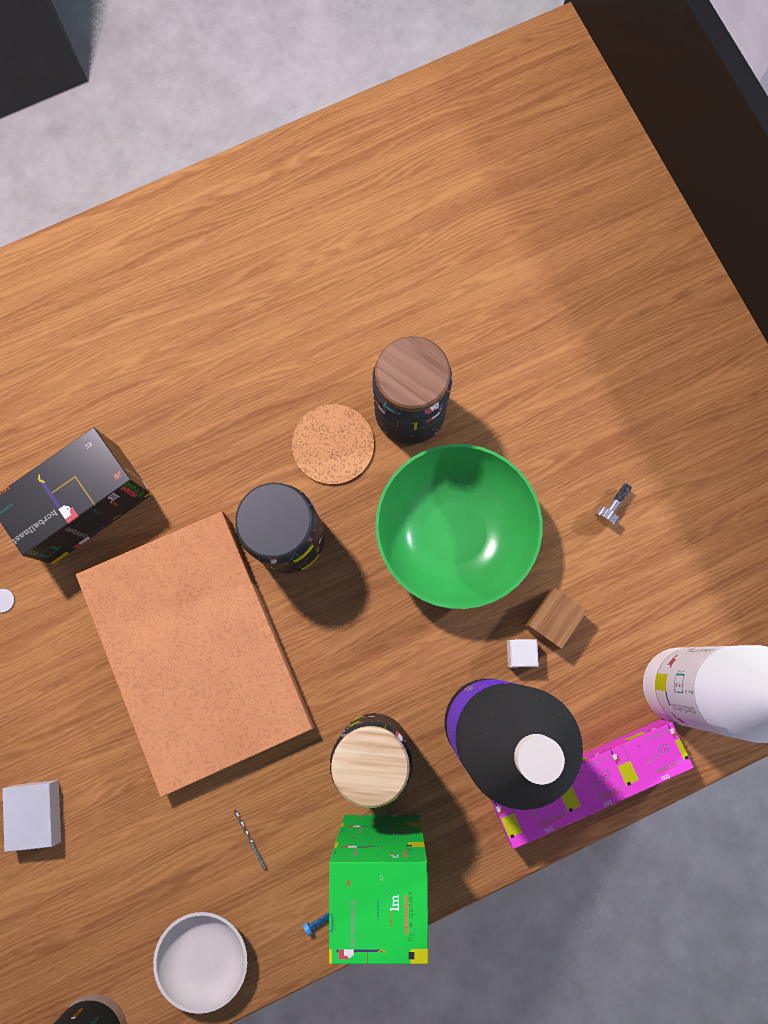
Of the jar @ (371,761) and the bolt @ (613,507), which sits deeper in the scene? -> The bolt sits farther back.
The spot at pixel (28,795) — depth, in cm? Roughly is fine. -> Close to 82cm.
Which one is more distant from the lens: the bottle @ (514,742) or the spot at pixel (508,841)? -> My answer is the spot at pixel (508,841).
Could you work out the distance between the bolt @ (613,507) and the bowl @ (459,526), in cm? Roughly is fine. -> Approximately 16cm.
